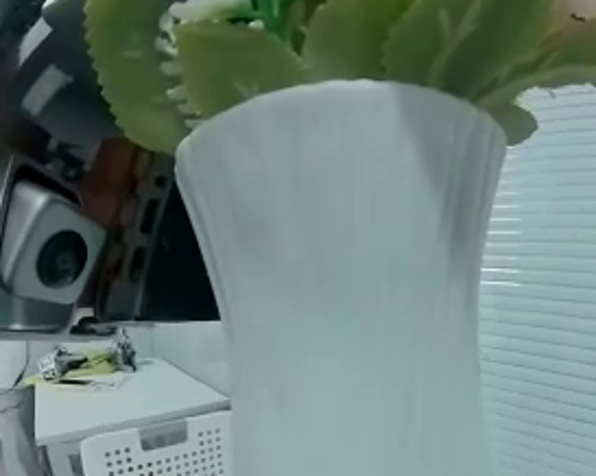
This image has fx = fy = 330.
nearer the camera, the ribbed white vase located at (x=356, y=396) or the spot at pixel (x=542, y=177) - the ribbed white vase located at (x=356, y=396)
distance camera to the spot at pixel (x=116, y=385) - 116.4 centimetres
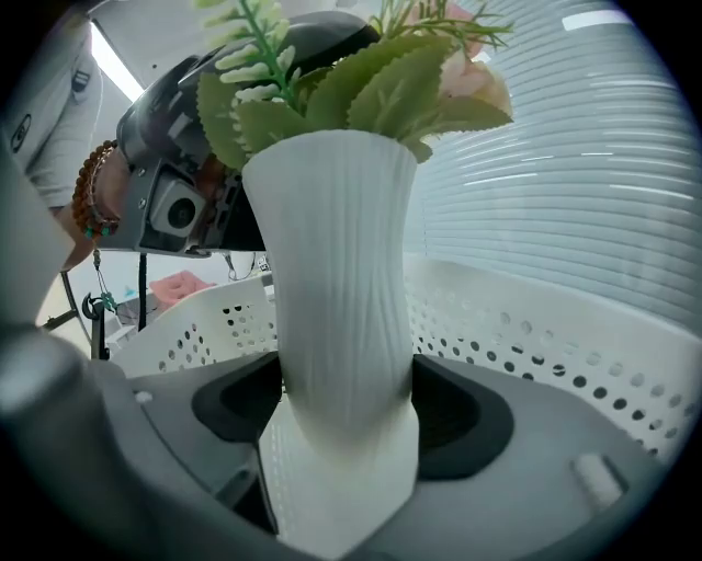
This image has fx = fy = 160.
nearer the camera, the spot at pixel (x=208, y=267) or the vase located at (x=341, y=286) - the vase located at (x=341, y=286)
distance camera to the spot at pixel (x=483, y=150) - 25.6 centimetres
